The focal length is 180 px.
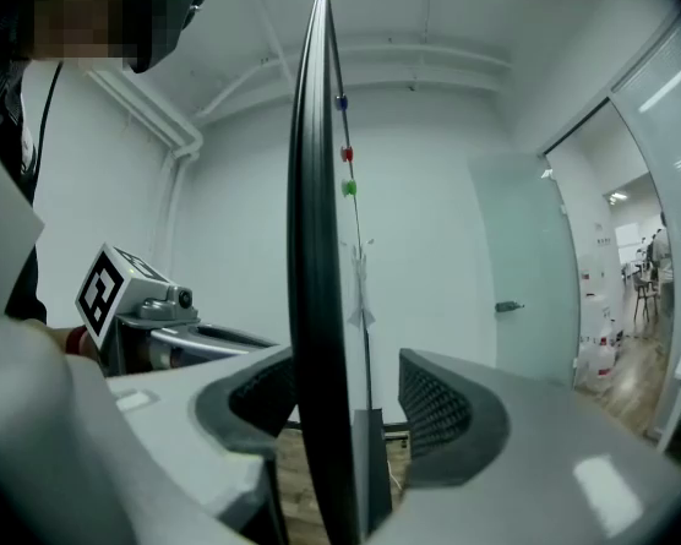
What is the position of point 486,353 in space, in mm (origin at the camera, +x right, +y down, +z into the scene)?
(1209, 701, 1241)

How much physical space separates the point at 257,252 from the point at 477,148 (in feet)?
7.78

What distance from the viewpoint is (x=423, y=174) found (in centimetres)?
141.7

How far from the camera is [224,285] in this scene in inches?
63.75

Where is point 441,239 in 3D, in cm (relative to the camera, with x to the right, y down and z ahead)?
(82.1, -26.1, 136.5)

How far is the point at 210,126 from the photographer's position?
6.011ft

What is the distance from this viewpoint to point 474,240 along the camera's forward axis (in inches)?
51.85

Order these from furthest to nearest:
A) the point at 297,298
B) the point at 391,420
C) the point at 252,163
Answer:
the point at 252,163 → the point at 391,420 → the point at 297,298

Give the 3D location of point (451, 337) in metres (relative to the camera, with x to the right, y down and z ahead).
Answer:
(0.874, 0.531, 1.306)

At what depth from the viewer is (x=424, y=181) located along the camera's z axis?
1.41 m

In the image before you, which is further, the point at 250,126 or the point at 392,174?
the point at 250,126

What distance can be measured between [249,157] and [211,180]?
541mm

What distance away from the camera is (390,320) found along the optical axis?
4.548 feet

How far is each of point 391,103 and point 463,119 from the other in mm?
824

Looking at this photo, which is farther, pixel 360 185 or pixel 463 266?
pixel 360 185

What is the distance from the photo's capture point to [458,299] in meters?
1.32

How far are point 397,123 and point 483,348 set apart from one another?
2.25m

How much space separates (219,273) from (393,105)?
8.271 ft

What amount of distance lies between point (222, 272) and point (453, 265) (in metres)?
2.08

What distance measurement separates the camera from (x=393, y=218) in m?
1.43

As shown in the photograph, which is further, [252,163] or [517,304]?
[252,163]

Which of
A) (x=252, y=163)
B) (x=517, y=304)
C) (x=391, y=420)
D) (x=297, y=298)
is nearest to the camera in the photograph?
(x=297, y=298)

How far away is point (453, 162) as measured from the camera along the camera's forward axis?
1378 mm
